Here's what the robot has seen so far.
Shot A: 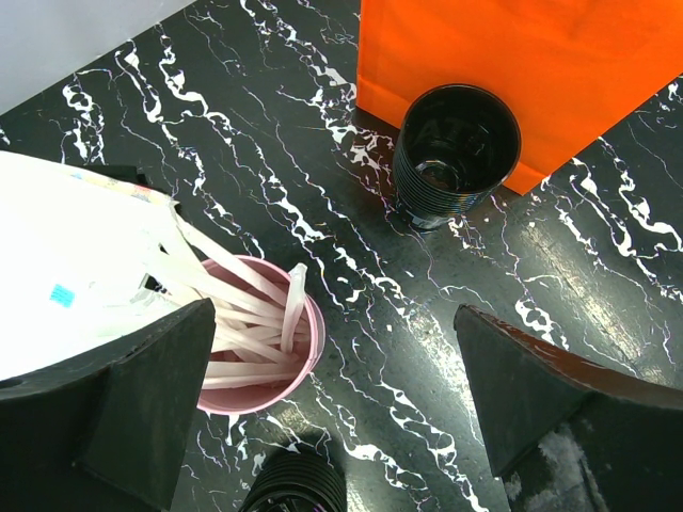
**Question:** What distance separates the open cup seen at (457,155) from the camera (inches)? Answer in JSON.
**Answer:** {"estimate_in": 15.0}

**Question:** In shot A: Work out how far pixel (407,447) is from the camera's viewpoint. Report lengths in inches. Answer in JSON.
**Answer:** {"estimate_in": 15.9}

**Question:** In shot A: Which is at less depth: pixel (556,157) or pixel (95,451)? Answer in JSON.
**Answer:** {"estimate": "pixel (95,451)"}

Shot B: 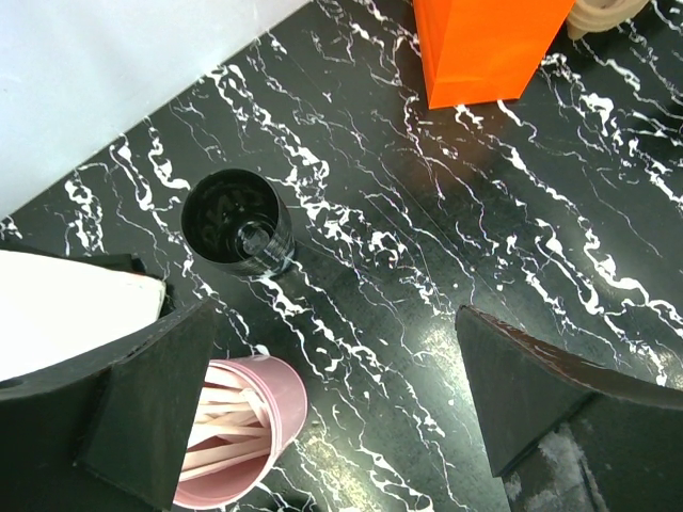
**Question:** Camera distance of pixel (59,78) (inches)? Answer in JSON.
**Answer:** {"estimate_in": 16.7}

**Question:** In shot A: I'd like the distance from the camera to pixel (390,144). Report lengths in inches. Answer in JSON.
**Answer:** {"estimate_in": 18.1}

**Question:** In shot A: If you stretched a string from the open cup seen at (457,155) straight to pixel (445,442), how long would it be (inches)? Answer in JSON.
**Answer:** {"estimate_in": 10.8}

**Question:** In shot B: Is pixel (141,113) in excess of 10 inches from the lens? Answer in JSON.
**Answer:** {"estimate": true}

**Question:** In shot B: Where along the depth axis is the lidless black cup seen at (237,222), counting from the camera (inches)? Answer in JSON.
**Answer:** {"estimate_in": 17.2}

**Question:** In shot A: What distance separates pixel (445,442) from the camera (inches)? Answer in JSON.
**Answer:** {"estimate_in": 15.9}

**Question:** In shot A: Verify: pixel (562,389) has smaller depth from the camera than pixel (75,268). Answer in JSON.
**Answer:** {"estimate": true}

